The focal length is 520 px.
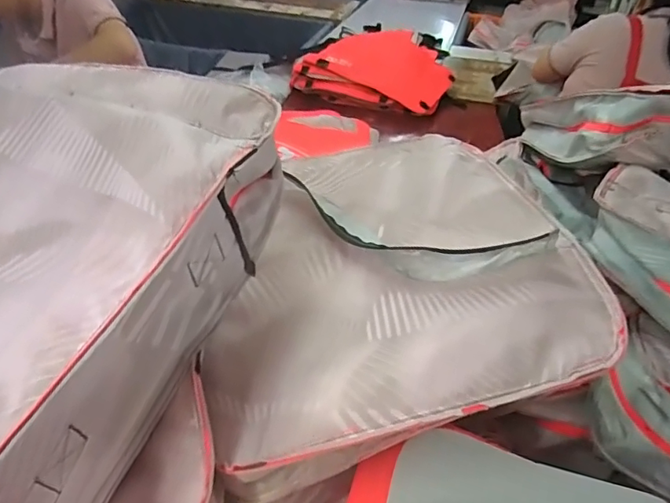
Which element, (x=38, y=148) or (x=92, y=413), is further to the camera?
(x=38, y=148)

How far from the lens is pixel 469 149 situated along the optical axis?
0.692 metres

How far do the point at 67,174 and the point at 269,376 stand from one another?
0.240 m

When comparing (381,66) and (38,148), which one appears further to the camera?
(381,66)

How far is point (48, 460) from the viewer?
1.043 feet

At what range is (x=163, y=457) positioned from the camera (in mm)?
397

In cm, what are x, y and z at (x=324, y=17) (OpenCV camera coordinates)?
(-5.1, -116.8, 261.8)

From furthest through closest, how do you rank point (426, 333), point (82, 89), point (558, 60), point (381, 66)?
point (381, 66)
point (558, 60)
point (82, 89)
point (426, 333)

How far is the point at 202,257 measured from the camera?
418mm

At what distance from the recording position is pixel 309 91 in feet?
5.745

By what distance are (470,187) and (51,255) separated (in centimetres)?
44.4

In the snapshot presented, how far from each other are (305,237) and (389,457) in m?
0.253

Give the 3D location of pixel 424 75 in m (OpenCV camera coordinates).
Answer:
(0.299, -0.587, 1.750)

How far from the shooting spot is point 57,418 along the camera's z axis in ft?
1.030

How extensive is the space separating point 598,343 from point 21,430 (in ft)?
1.329

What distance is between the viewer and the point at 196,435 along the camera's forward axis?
39.9 cm

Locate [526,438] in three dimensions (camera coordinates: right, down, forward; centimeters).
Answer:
(23.1, 22.6, 63.1)

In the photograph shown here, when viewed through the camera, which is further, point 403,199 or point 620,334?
point 403,199

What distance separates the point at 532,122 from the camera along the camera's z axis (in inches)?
36.99

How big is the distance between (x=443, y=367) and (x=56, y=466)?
10.95 inches

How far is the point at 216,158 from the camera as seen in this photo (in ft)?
1.363

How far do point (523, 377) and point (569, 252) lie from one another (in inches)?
5.37

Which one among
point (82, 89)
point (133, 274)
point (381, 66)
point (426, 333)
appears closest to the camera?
point (133, 274)
